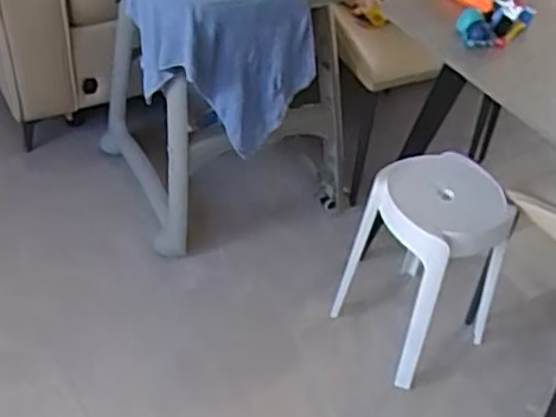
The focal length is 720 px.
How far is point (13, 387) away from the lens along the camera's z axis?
5.432ft

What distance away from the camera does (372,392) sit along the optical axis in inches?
68.55

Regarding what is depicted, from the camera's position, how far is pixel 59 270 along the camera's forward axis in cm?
190.3

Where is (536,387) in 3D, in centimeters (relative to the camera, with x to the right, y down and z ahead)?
(61.7, 42.9, 174.4)

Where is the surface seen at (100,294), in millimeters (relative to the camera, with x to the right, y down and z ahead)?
(-458, 221, 1856)

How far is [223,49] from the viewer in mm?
1576

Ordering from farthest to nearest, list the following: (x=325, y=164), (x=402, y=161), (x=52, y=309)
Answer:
1. (x=325, y=164)
2. (x=52, y=309)
3. (x=402, y=161)

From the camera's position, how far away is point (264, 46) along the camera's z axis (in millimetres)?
1581

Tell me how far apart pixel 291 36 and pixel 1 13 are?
93.9cm

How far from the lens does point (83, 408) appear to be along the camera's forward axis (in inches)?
63.80

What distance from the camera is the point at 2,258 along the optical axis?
1995mm

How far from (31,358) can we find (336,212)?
964 mm

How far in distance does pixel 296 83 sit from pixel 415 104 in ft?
1.34

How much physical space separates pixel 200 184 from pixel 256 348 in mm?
448

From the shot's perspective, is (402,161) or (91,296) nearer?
(402,161)

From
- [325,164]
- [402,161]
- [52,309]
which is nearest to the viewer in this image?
[402,161]

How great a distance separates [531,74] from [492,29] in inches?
4.97

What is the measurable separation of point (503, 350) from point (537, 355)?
0.270 feet

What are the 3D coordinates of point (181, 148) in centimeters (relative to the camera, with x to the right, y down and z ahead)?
(-25.0, -15.6, 187.9)

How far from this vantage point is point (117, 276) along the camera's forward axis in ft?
6.21

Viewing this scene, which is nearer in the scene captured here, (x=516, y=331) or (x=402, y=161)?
(x=402, y=161)

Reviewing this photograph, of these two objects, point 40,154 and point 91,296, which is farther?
point 40,154

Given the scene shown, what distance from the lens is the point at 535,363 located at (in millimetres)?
1803
